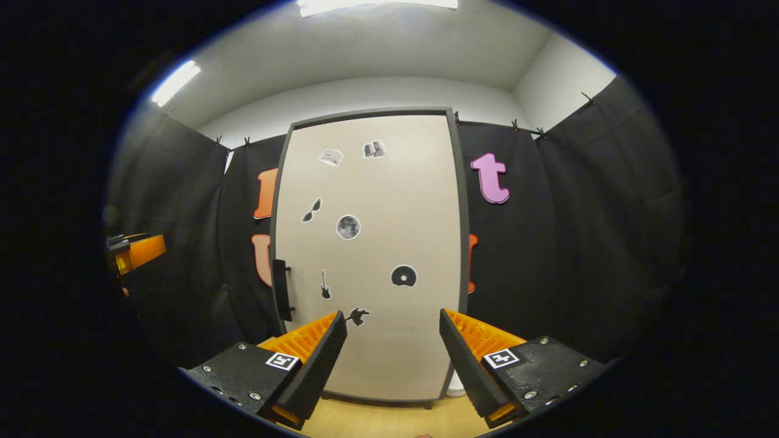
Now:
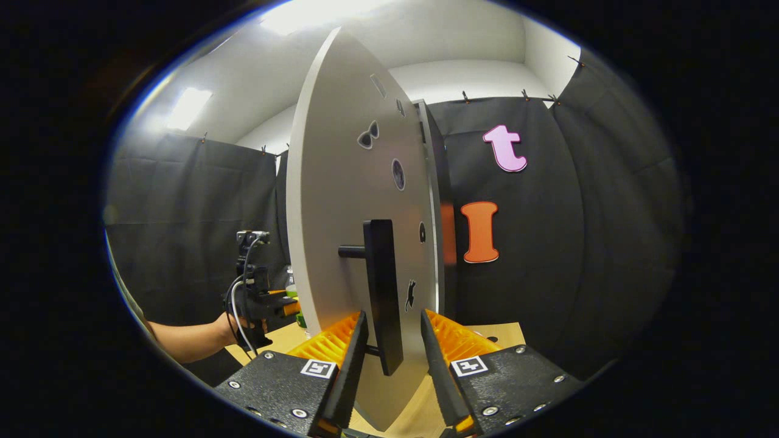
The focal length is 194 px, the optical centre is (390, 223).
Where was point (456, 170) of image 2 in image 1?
hidden
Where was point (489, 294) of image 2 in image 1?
hidden
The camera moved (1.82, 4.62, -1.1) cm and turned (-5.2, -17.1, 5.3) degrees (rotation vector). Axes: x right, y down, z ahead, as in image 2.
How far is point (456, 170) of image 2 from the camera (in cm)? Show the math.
Match in image 1: hidden, so can't triangulate
Depth: about 70.6 cm
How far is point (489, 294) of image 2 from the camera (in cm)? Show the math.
Match in image 1: hidden, so can't triangulate
Depth: about 66.3 cm
